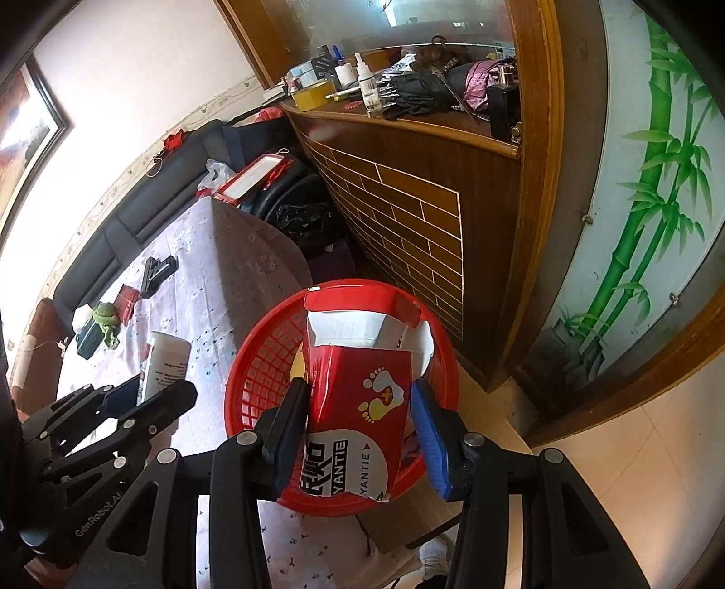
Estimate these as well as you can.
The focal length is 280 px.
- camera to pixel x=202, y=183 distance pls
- 115.6 centimeters
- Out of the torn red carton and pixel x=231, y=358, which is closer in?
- The torn red carton
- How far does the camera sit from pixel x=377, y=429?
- 9.4 centimeters
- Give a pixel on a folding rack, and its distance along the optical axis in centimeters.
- This image doesn't seem to have a folding rack in it.
